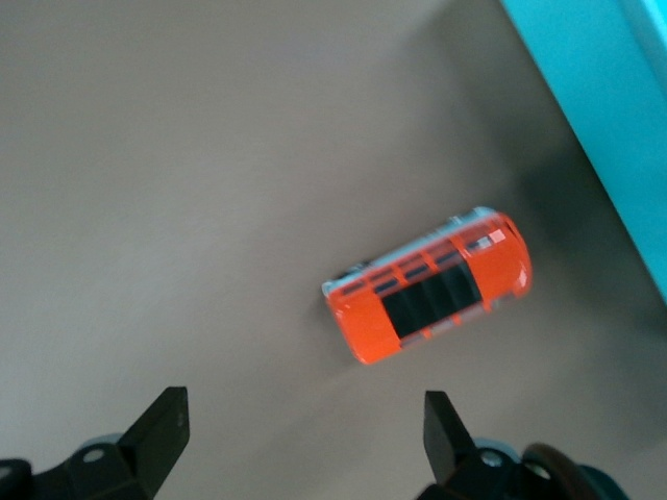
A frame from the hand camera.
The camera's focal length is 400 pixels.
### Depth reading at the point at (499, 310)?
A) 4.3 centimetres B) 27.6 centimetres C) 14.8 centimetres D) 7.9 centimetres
B) 27.6 centimetres

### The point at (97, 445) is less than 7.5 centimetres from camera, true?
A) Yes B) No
B) No

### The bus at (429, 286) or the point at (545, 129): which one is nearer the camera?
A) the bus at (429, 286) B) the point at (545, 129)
A) the bus at (429, 286)

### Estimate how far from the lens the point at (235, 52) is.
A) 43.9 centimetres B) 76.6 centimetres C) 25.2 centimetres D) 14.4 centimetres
C) 25.2 centimetres

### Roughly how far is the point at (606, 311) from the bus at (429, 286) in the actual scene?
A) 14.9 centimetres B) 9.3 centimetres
A) 14.9 centimetres

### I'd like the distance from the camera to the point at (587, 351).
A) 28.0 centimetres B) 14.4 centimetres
A) 28.0 centimetres

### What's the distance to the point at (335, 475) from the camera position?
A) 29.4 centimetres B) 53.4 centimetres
A) 29.4 centimetres

